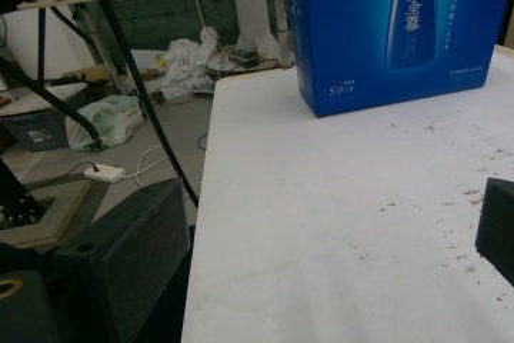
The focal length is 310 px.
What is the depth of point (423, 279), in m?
0.196
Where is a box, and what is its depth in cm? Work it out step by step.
Pixel: (386, 52)
Opposite edges: (296, 57), (490, 57)
Apparent size = 490 - 296 = 194 px
Physical size ≈ 25.5 cm
Distance from the camera = focal length * physical size / apparent size = 310 * 25.5 / 194 = 40.7 cm
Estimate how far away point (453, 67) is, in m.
0.403
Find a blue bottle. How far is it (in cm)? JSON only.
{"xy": [413, 23], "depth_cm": 36.1}
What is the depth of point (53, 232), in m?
1.304
